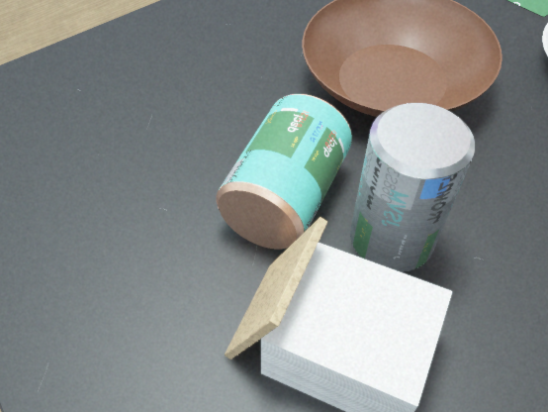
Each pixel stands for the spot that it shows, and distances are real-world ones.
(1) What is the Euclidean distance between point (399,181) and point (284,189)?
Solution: about 84 millimetres
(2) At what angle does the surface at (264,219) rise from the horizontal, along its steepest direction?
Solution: about 90 deg
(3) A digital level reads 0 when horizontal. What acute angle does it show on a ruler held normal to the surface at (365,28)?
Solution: about 50 deg
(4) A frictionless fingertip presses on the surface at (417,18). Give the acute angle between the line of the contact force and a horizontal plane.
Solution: about 45 deg
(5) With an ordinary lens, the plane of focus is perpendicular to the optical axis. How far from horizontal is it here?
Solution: about 37 deg
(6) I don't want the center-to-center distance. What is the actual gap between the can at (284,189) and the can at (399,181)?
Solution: about 24 millimetres
